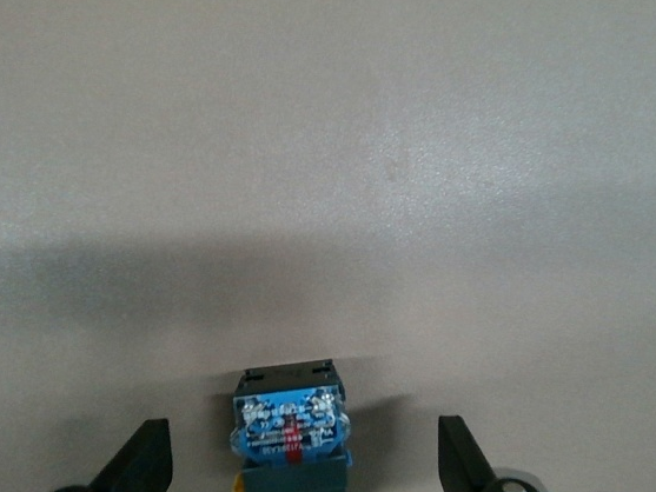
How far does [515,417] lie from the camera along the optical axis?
171mm

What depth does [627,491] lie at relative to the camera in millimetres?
175

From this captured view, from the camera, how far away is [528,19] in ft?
0.535

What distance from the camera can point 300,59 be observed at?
15.9 cm

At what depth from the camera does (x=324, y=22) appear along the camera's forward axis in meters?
0.159

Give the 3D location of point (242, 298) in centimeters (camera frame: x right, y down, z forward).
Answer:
(-3.0, 1.9, 16.2)

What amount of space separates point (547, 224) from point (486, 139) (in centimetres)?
3.9

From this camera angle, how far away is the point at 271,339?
16.3cm

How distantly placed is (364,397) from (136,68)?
0.140 metres

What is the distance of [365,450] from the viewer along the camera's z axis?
0.550 feet

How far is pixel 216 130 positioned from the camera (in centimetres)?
15.8

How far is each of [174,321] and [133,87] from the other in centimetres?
8.1

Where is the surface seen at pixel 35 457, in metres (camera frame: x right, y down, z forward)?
(-0.103, 0.075, 0.159)

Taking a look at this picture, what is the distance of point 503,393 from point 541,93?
0.112 meters
